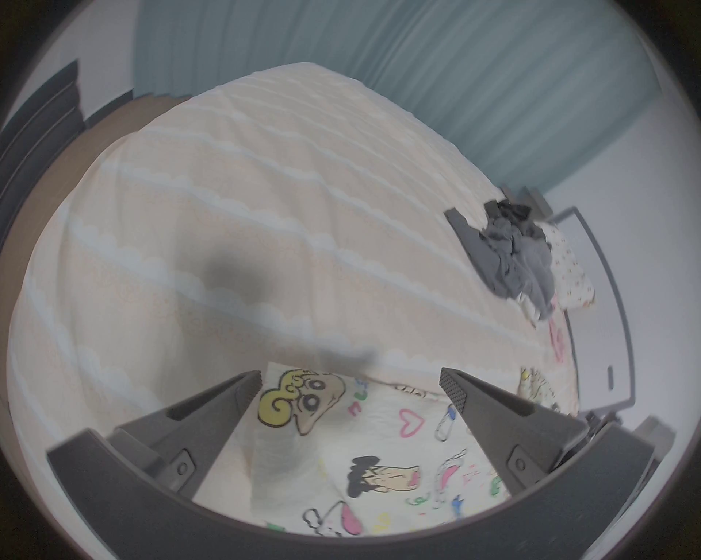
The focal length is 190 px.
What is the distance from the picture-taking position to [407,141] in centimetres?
39.6

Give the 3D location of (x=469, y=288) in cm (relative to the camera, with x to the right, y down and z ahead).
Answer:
(17.7, 1.3, 25.0)

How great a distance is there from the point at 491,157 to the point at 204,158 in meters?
1.632

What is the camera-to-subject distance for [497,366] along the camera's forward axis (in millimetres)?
216

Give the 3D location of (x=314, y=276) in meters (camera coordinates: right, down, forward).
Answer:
(-0.027, -0.003, 0.145)

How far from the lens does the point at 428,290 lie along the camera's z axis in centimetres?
20.3

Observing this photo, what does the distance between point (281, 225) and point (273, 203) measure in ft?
0.086

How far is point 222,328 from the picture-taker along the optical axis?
0.102 m

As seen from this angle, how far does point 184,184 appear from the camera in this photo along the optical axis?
0.122 metres

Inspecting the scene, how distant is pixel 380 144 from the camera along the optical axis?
316mm

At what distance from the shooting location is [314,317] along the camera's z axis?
0.434ft

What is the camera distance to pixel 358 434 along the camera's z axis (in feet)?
0.351

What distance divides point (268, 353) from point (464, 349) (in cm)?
20.9

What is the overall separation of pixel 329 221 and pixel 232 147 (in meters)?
0.141

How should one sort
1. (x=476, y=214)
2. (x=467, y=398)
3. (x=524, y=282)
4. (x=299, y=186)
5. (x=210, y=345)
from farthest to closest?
1. (x=476, y=214)
2. (x=524, y=282)
3. (x=299, y=186)
4. (x=210, y=345)
5. (x=467, y=398)

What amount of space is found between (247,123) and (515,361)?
55.7cm

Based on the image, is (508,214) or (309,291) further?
(508,214)

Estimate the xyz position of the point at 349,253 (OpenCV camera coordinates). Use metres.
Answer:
(0.001, -0.023, 0.171)

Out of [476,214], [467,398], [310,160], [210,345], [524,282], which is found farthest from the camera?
[476,214]

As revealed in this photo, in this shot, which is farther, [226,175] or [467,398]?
[226,175]

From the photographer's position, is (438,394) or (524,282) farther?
(524,282)

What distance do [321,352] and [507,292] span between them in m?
0.350

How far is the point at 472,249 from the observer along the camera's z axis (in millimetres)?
283
